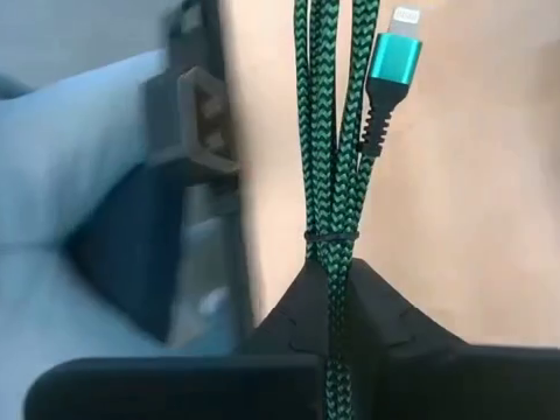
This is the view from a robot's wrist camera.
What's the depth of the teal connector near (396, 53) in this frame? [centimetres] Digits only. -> 9.8
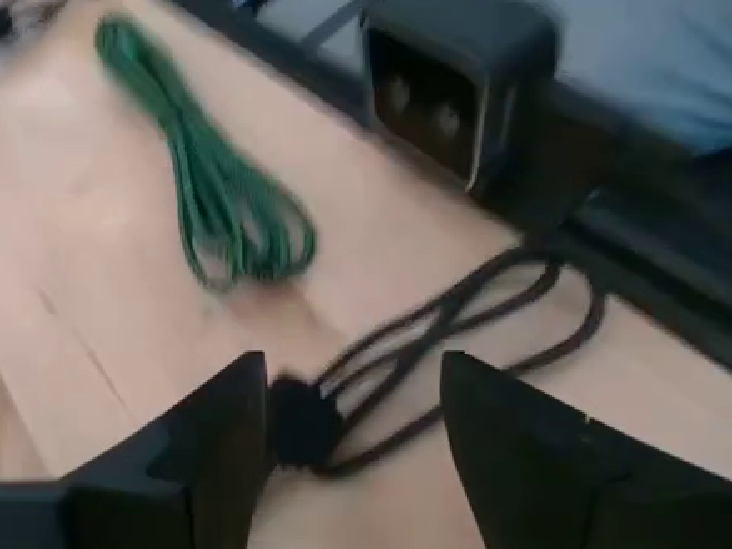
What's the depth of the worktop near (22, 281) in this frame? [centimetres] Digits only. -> 19.2
